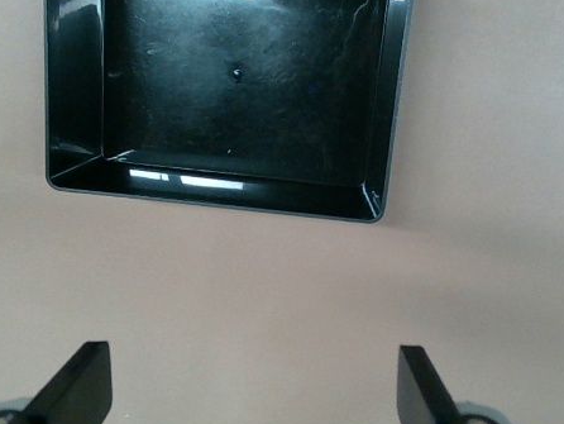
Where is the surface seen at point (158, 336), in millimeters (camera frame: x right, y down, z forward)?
(-154, 154, 625)

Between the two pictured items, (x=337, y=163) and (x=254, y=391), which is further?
(x=254, y=391)

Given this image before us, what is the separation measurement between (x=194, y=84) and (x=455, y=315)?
1.325ft

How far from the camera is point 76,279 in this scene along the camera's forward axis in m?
0.613

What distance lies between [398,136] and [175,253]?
0.966 feet

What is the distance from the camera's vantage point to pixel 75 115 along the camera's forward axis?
0.502m

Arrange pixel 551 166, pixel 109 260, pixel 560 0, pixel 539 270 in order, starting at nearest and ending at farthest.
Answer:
pixel 560 0, pixel 551 166, pixel 539 270, pixel 109 260

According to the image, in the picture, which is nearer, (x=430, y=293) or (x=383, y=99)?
(x=383, y=99)

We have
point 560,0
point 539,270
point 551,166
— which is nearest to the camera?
point 560,0

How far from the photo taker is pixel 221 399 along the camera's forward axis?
2.106 ft

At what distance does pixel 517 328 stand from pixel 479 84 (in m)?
0.290

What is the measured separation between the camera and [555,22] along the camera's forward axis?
48.3 cm

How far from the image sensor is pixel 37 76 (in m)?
0.548

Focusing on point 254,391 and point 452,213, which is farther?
point 254,391

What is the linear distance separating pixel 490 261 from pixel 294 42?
1.087 feet

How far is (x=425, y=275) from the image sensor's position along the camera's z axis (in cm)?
57.1

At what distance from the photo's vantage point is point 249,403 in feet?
2.099

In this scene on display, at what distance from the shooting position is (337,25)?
1.649ft

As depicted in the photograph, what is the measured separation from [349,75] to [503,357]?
1.255 feet

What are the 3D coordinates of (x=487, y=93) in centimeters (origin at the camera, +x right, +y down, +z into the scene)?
(21.9, -12.7, 50.9)

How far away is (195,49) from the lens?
52.3 centimetres

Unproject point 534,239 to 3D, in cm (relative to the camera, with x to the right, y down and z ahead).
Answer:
(28.5, 3.1, 54.8)

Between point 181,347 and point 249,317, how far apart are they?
3.86 inches
